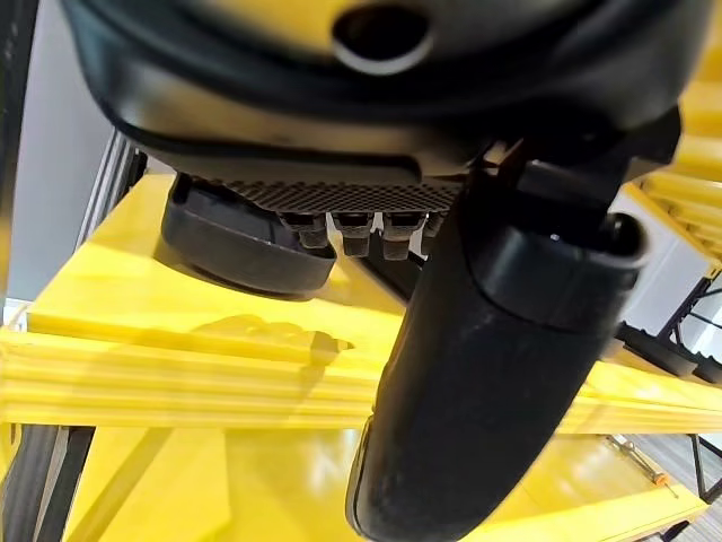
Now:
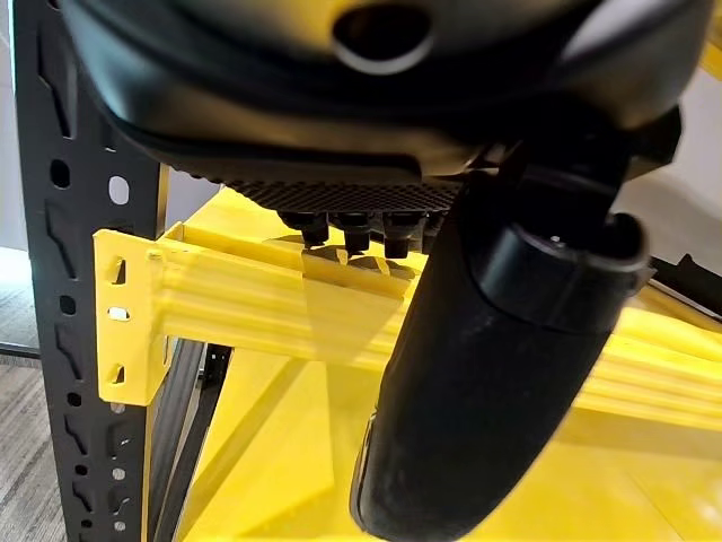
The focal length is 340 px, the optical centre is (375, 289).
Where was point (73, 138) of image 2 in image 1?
out of view
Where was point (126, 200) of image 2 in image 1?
out of view
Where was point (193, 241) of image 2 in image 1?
[40, 325]
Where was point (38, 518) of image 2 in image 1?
out of view
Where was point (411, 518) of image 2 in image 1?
on the gripper
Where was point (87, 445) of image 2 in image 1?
out of view
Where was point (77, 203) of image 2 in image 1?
out of view
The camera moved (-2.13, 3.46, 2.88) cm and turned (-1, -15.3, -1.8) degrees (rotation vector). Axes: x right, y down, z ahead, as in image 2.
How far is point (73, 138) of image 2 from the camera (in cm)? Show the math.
Same point in image 1: out of view, so can't triangulate
Estimated depth ≈ 15.2 cm
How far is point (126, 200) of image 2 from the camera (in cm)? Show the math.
Same point in image 1: out of view, so can't triangulate
Estimated depth ≈ 16.3 cm
